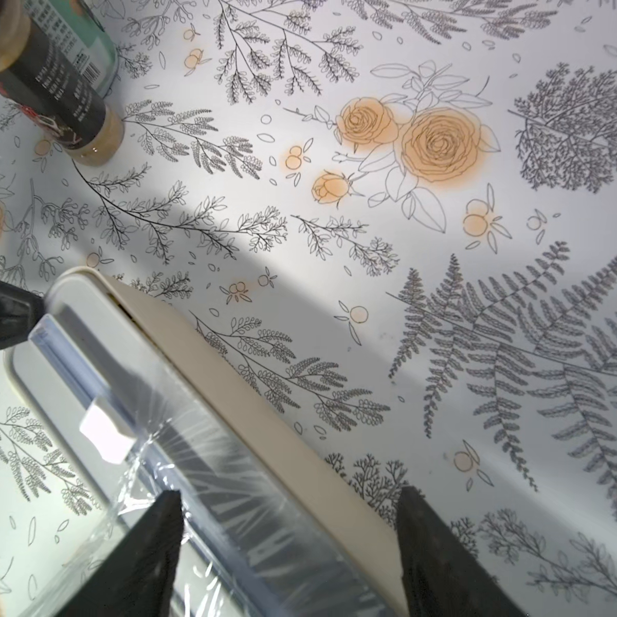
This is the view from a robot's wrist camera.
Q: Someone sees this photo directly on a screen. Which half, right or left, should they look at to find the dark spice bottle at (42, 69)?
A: Left.
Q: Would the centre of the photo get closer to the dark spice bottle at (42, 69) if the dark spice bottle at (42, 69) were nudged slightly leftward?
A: No.
